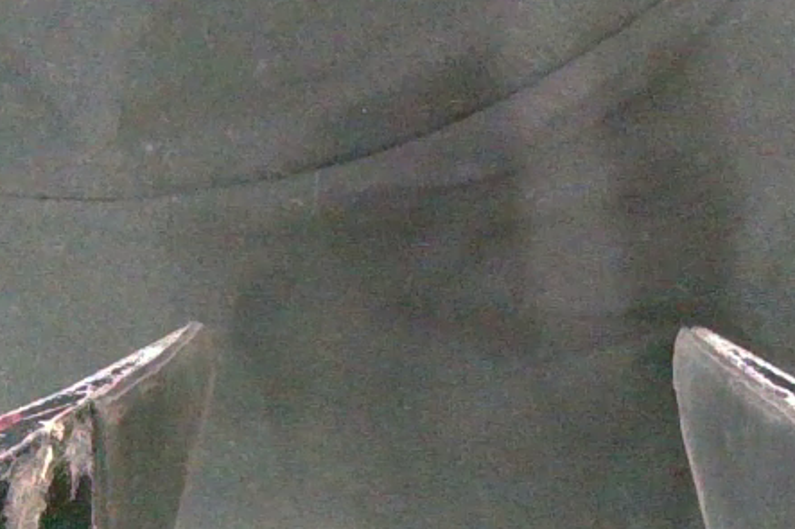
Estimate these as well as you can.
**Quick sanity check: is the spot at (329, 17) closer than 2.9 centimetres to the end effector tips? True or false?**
False.

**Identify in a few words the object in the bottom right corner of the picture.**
A gripper finger

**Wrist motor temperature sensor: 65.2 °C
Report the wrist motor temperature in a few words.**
65.2 °C

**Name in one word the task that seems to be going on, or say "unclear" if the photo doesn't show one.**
Unclear

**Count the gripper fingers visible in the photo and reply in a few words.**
Two fingers

